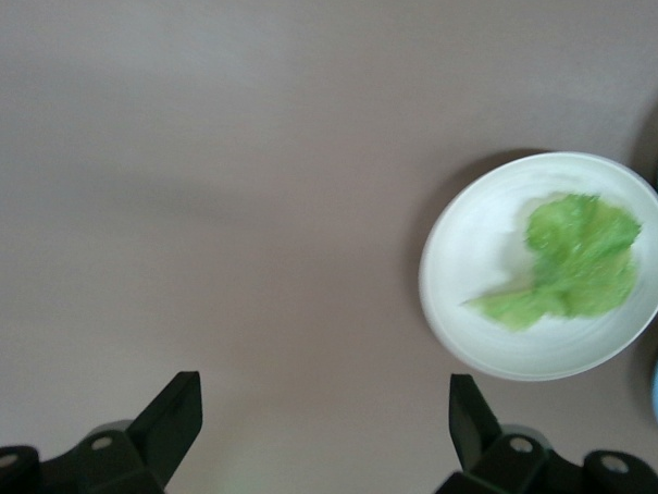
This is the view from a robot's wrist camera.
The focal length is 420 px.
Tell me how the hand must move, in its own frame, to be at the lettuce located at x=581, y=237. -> 0.223 m right, 0.042 m up, 0.229 m forward
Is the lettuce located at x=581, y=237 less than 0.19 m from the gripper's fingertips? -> no
